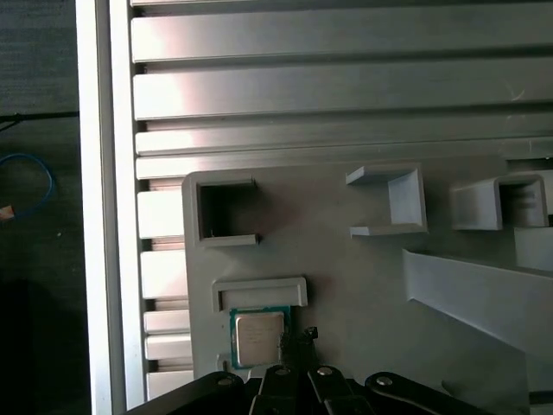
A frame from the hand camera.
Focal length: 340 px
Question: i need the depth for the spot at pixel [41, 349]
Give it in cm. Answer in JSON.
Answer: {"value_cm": 105.9}

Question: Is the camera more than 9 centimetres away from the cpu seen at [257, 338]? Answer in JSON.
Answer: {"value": true}

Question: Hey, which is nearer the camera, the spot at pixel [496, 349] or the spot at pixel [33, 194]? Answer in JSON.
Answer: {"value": "spot at pixel [496, 349]"}

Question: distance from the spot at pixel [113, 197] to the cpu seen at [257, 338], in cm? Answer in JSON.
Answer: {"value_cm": 13.3}

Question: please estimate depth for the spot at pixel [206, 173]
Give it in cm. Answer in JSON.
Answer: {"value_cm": 22.6}

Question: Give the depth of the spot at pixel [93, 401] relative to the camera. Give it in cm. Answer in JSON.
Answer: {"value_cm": 22.5}

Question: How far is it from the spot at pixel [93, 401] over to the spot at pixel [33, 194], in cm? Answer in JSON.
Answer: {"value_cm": 110.1}

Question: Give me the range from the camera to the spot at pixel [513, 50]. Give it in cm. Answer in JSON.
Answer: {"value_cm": 24.0}

